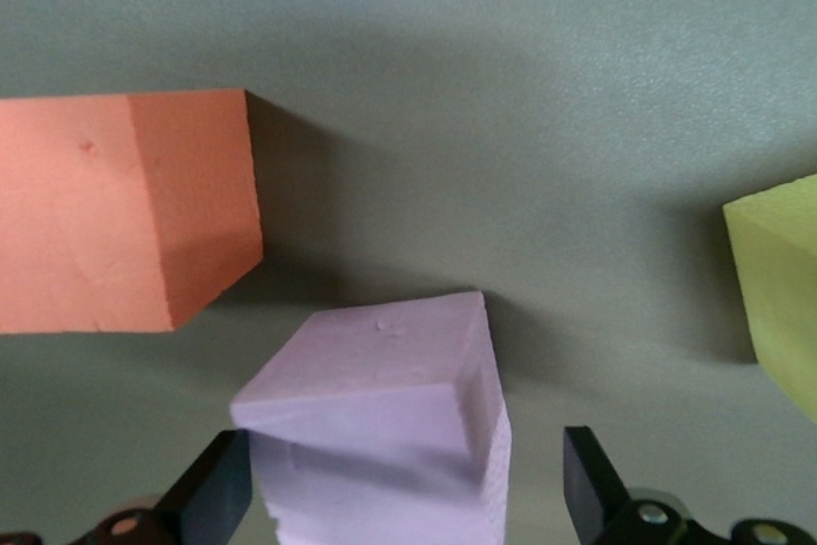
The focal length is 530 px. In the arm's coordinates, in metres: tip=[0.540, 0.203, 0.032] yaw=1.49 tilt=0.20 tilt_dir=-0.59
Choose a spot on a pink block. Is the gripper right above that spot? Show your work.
Pink block: pixel (374, 417)
Where the gripper would land: (408, 435)
Gap right in the picture ≈ -0.004 m
Gap up in the picture ≈ 0.023 m
Picture right, in the arm's axes = (cos(yaw), sin(yaw)) = (cos(1.49), sin(1.49)) = (0.081, 0.997)
Picture up, in the arm's axes = (-sin(yaw), cos(yaw)) = (-0.997, 0.081)
Move = gap right * picture right + gap up * picture up = -0.004 * (0.081, 0.997) + 0.023 * (-0.997, 0.081) = (-0.023, -0.002) m
Target = tip + move = (0.540, 0.203) + (-0.023, -0.002) = (0.517, 0.201) m
Length of the move = sqrt((-0.023)^2 + (-0.002)^2) = 0.023 m
Lined up (within 0.02 m)? 0.023 >= 0.02, so no
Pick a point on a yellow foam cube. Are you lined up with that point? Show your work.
Yellow foam cube: pixel (805, 236)
Where the gripper would land: (408, 435)
Gap right in the picture ≈ 0.104 m
Gap up in the picture ≈ 0.066 m
Picture right, in the arm's axes = (cos(yaw), sin(yaw)) = (cos(1.49), sin(1.49)) = (0.081, 0.997)
Picture up, in the arm's axes = (-sin(yaw), cos(yaw)) = (-0.997, 0.081)
Move = gap right * picture right + gap up * picture up = 0.104 * (0.081, 0.997) + 0.066 * (-0.997, 0.081) = (-0.057, 0.109) m
Target = tip + move = (0.540, 0.203) + (-0.057, 0.109) = (0.483, 0.312) m
Length of the move = sqrt((-0.057)^2 + 0.109^2) = 0.123 m
Lined up (within 0.02 m)? 0.123 >= 0.02, so no
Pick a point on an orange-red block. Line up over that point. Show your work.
Orange-red block: pixel (129, 215)
Where the gripper would land: (408, 435)
Gap right in the picture ≈ -0.060 m
Gap up in the picture ≈ 0.074 m
Picture right, in the arm's axes = (cos(yaw), sin(yaw)) = (cos(1.49), sin(1.49)) = (0.081, 0.997)
Picture up, in the arm's axes = (-sin(yaw), cos(yaw)) = (-0.997, 0.081)
Move = gap right * picture right + gap up * picture up = -0.060 * (0.081, 0.997) + 0.074 * (-0.997, 0.081) = (-0.079, -0.054) m
Target = tip + move = (0.540, 0.203) + (-0.079, -0.054) = (0.461, 0.149) m
Length of the move = sqrt((-0.079)^2 + (-0.054)^2) = 0.096 m
Lined up before the move (within 0.02 m)? 0.096 >= 0.02, so no
